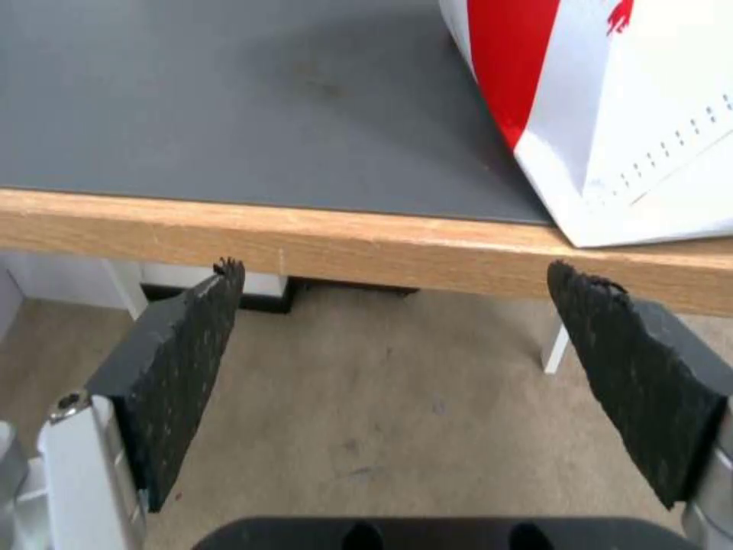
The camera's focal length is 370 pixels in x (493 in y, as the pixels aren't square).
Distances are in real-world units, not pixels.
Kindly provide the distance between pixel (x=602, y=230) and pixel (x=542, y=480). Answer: 89.6 centimeters
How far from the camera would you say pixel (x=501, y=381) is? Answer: 105.3 centimeters
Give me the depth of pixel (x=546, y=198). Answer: 17.2 centimeters
